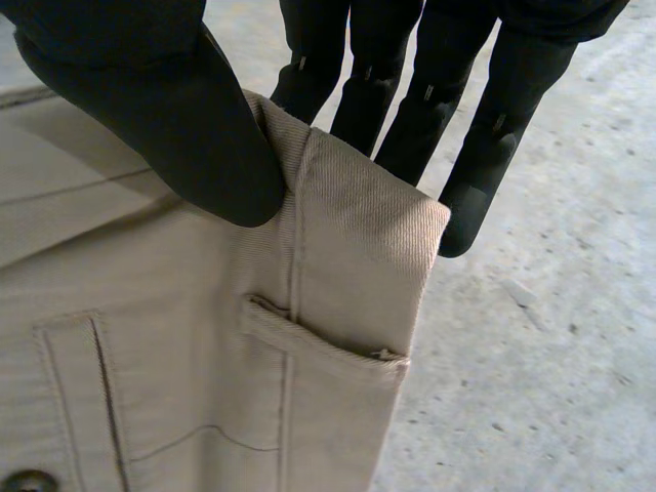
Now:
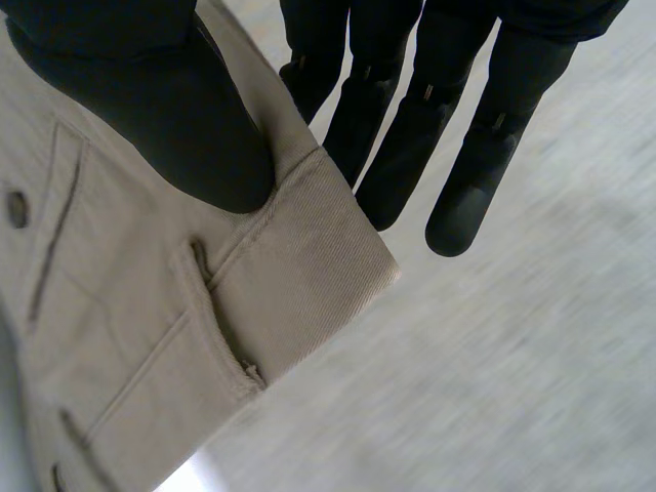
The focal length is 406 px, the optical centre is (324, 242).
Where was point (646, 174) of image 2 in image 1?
[555, 257]
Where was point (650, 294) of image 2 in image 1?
[545, 376]
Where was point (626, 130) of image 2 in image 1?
[542, 212]
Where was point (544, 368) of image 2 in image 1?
[441, 442]
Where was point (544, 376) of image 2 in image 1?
[440, 451]
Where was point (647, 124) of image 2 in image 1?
[561, 208]
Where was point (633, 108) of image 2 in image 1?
[551, 190]
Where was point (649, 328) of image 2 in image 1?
[540, 409]
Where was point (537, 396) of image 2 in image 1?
[432, 470]
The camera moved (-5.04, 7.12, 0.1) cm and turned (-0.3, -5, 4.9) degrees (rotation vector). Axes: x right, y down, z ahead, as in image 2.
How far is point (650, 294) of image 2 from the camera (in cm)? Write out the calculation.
Match in image 1: (545, 376)
Lens distortion: small
Without the rotation = (545, 376) rotated by (0.3, 5, -4.9) degrees = (604, 359)
Shift in y = 359 - 294 = 65 px
Pixels from centre = 359 - 242 = 117 px
Depth = (focal length · move down - pixels from centre · move ahead) / shift = (406 · 7.12 - 117 · 0.1) / 65 = (2890.72 - 11.7) / 65 = 2879.02 / 65 = 44.3 cm
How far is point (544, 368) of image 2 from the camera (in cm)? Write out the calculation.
Match in image 1: (441, 442)
Lens distortion: small
Without the rotation = (441, 442) rotated by (0.3, 5, -4.9) degrees = (497, 433)
Shift in y = 433 - 368 = 65 px
Pixels from centre = 433 - 242 = 191 px
Depth = (focal length · move down - pixels from centre · move ahead) / shift = (406 · 7.12 - 191 · 0.1) / 65 = (2890.72 - 19.1) / 65 = 2871.62 / 65 = 44.2 cm
